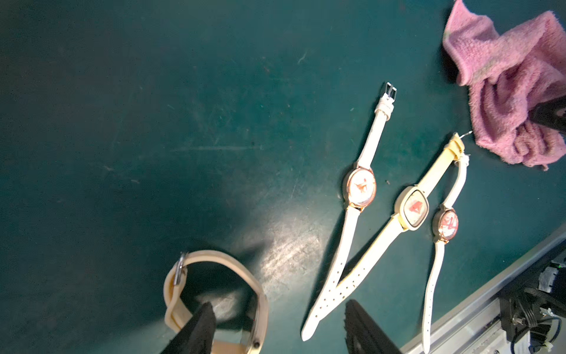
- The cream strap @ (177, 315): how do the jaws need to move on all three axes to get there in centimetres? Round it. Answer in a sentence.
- The TCP reaches the cream strap @ (177, 315) after a tool-frame translation of 6 cm to the left, 2 cm down and 1 cm forward.
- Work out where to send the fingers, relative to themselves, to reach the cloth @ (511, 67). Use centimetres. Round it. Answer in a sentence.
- In gripper coordinates, the offset from the fingertips to the cloth @ (511, 67) is 24 cm to the right, 10 cm up and 17 cm forward.
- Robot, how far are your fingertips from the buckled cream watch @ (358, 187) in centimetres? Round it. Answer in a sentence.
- Right now, the buckled cream watch @ (358, 187) is 10 cm from the gripper tips.
